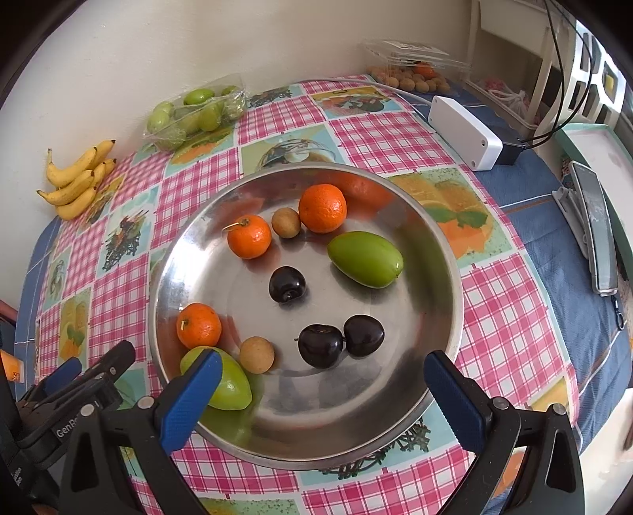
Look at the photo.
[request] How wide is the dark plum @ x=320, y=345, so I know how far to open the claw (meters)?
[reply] 0.029
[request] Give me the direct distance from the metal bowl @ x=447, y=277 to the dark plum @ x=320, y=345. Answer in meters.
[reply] 0.094
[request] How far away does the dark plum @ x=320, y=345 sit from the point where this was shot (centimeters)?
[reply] 14.4
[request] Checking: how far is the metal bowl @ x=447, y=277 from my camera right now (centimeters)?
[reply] 14.6
